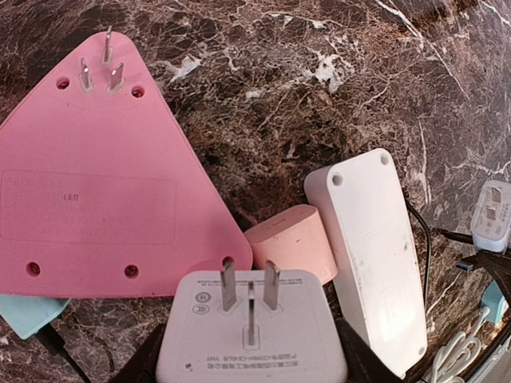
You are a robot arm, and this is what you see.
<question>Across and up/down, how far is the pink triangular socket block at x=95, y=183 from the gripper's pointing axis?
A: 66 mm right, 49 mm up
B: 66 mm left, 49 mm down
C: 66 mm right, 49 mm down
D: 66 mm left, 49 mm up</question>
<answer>D</answer>
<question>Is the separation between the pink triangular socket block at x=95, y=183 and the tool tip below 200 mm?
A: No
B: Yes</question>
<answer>B</answer>
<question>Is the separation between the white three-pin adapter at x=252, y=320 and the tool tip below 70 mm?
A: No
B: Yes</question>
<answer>B</answer>
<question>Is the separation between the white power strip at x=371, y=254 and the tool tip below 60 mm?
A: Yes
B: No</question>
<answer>B</answer>
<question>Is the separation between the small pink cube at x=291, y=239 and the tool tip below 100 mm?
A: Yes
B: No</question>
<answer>A</answer>
